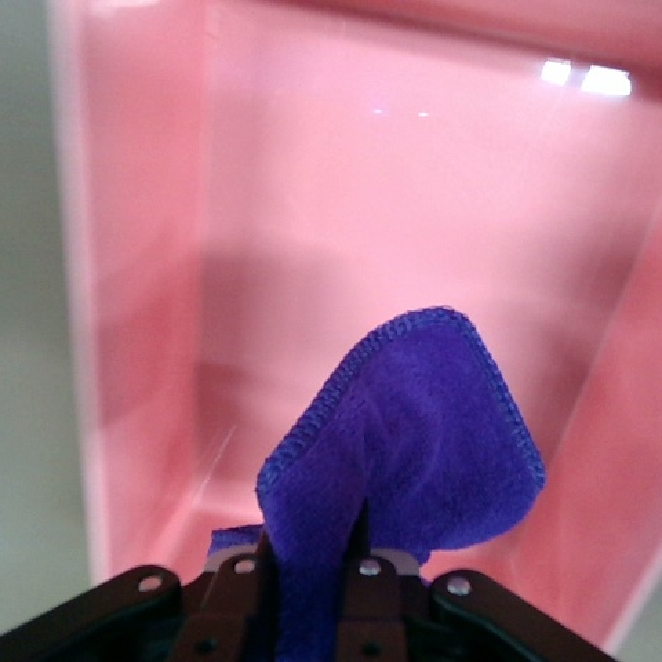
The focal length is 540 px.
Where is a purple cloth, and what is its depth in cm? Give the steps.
Location: (415, 430)
Edge pixels: (274, 551), (504, 383)
Size in the image = √((504 - 274)² + (551 - 383)²) = 285 px
Real size ≈ 7.3 cm
Distance from the camera = focal length · real size / size in the image = 540 · 7.3 / 285 = 13.8 cm
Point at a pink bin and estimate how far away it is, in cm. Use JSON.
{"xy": [568, 171], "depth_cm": 25.0}
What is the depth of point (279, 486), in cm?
12.4
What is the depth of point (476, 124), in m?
0.243
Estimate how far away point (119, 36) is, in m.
0.221
